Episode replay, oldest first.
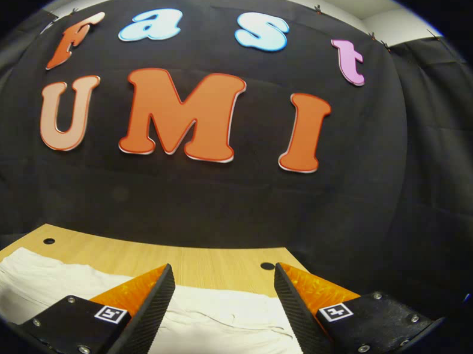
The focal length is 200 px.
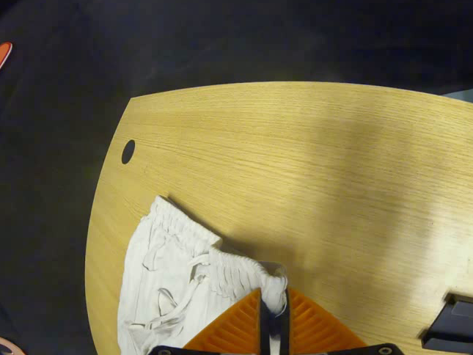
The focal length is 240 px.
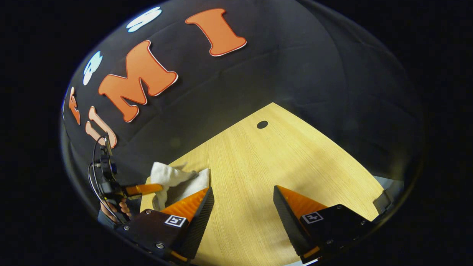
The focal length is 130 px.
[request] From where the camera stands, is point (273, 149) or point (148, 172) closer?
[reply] point (273, 149)
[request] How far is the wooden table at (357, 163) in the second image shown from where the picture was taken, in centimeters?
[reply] ~18.6 centimetres
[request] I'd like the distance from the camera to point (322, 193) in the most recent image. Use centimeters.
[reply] ~20.8 centimetres
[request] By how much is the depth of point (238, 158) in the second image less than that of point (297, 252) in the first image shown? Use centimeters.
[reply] 49.3 centimetres
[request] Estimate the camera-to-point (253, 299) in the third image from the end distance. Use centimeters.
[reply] ~40.5 centimetres
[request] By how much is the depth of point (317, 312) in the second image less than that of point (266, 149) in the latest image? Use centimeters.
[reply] 33.0 centimetres
